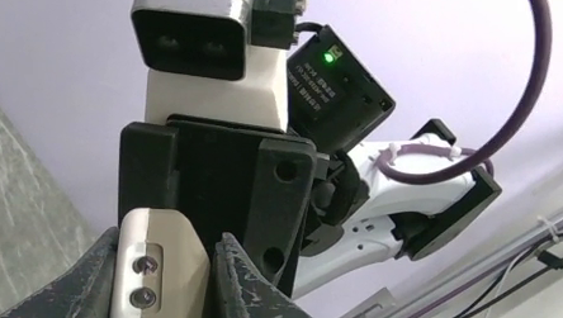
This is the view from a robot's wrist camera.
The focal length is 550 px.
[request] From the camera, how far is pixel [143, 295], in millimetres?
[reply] It's about 111 mm away.
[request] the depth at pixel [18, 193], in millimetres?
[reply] Roughly 627 mm.
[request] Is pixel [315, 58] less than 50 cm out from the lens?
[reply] Yes.
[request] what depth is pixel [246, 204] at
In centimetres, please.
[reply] 21.3 cm, roughly.
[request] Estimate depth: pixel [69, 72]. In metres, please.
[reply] 0.767 m, roughly.
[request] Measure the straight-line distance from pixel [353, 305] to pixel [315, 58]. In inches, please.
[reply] They're about 26.2 in apart.
